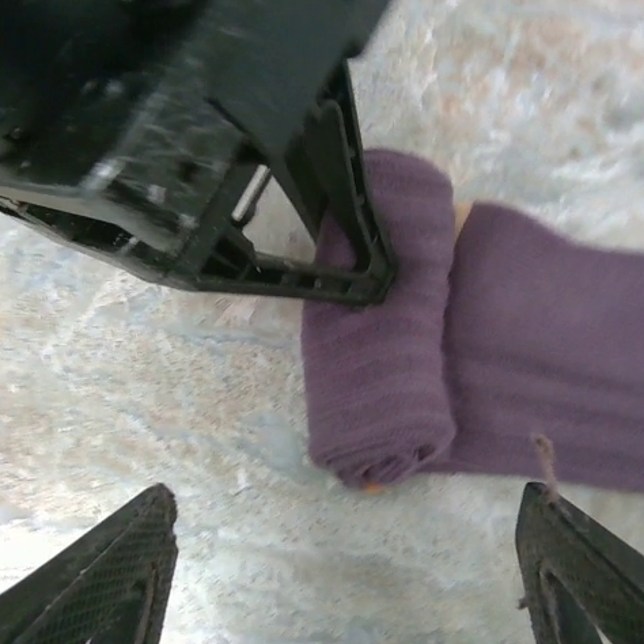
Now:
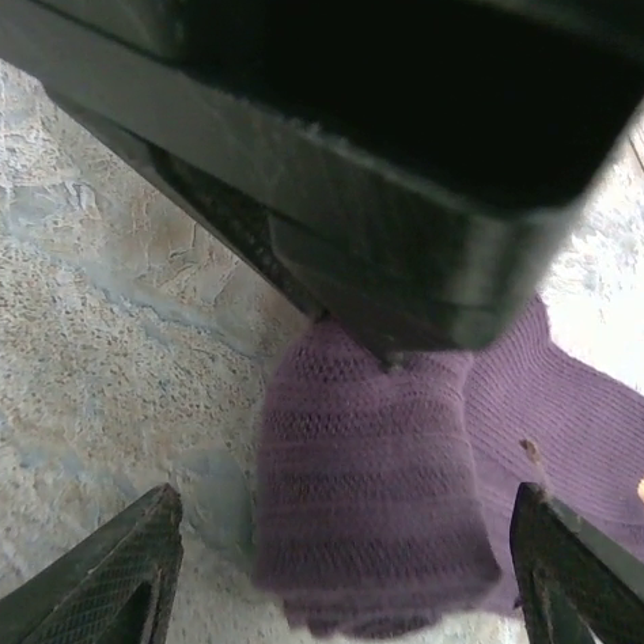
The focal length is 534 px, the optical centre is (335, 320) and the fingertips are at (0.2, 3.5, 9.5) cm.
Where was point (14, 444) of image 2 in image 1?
[153, 429]
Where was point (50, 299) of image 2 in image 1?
[156, 350]
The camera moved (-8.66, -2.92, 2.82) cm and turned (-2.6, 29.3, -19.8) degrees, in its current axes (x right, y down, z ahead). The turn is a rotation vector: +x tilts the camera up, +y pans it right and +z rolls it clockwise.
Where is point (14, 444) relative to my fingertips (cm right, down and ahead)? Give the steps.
In image 1: (153, 429)
Lens distortion: small
Corrected for the turn = (153, 429) rotated by (2.6, -29.3, 19.8) degrees = (-291, 287)
Shift in x = -291 - 14 = -305 px
Pixels from centre = -291 - 335 = -626 px
Depth = (focal length * move right - pixels from centre * move ahead) / shift = (534 * (-8.66) - (-626) * 2.82) / (-305) = (-4624.44 - (-1765.32)) / (-305) = -2859.12 / (-305) = 9.4 cm
Right of the camera = (x - centre x) * depth / focal length = (14 - 335) * 9.4 / 534 = -5.7 cm
Down from the camera = (y - centre y) * depth / focal length = (444 - 320) * 9.4 / 534 = 2.2 cm
From the fingertips = (right, down, depth) - fingertips = (-5.7, 2.2, 9.4) - (0.2, 3.5, 9.5) = (-5.9, -1.3, -0.1) cm
If I closed now, would that point be between the fingertips? no
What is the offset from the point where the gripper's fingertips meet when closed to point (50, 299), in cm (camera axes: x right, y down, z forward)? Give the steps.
In image 1: (156, 350)
Lens distortion: small
Corrected for the turn = (156, 350) rotated by (2.6, -29.3, 19.8) degrees = (-242, 184)
Shift in x = -242 - 50 = -292 px
Pixels from centre = -242 - 335 = -577 px
Depth = (focal length * move right - pixels from centre * move ahead) / shift = (534 * (-8.66) - (-577) * 2.82) / (-292) = (-4624.44 - (-1627.14)) / (-292) = -2997.3 / (-292) = 10.3 cm
Right of the camera = (x - centre x) * depth / focal length = (50 - 335) * 10.3 / 534 = -5.5 cm
Down from the camera = (y - centre y) * depth / focal length = (299 - 320) * 10.3 / 534 = -0.4 cm
From the fingertips = (right, down, depth) - fingertips = (-5.5, -0.4, 10.3) - (0.2, 3.5, 9.5) = (-5.7, -3.9, 0.8) cm
If I closed now, would that point be between the fingertips? no
